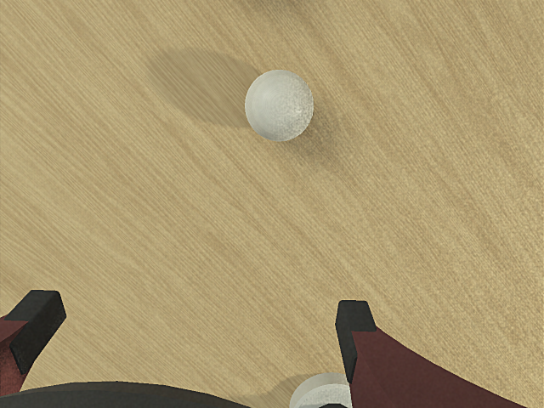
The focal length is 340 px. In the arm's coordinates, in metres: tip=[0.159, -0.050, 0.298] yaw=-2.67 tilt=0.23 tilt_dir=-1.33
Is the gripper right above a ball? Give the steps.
Ball: at (279, 105)
Where the gripper would land: (235, 179)
Error right in the image ≈ 0.034 m
Error up in the image ≈ 0.066 m
Image right, in the arm's axes = (cos(yaw), sin(yaw)) = (cos(-2.67), sin(-2.67)) = (-0.891, -0.454)
Image up, in the arm's axes = (-sin(yaw), cos(yaw)) = (0.454, -0.891)
Move = error right * image right + error up * image up = 0.034 * (-0.891, -0.454) + 0.066 * (0.454, -0.891) = (0.000, -0.074) m
Goal = tip + move = (0.159, -0.050) + (0.000, -0.074) = (0.159, -0.124) m
Distance to move = sqrt(0.000^2 + (-0.074)^2) = 0.074 m
Lined up (within 0.02 m)? 0.074 >= 0.02, so no
